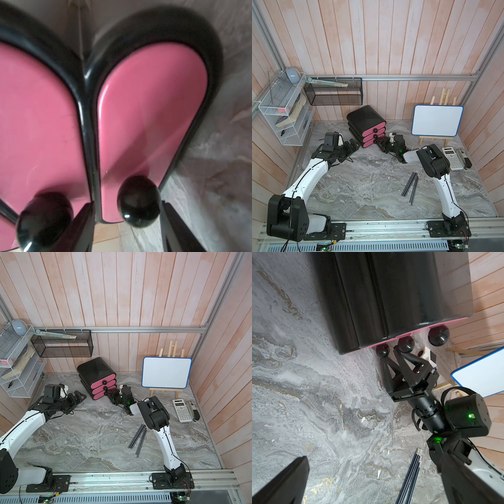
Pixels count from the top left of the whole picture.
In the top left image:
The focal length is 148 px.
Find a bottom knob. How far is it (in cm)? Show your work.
Location: (138, 201)
Edge pixels: (117, 203), (159, 200)
Size in the image = √((159 − 117)² + (203 − 200)²) = 42 px
Actual size ≈ 2.6 cm
Depth = focal length × actual size / size in the image = 148 × 2.6 / 42 = 9.2 cm
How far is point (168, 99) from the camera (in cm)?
6.5
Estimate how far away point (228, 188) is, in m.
0.073
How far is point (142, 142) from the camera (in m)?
0.080
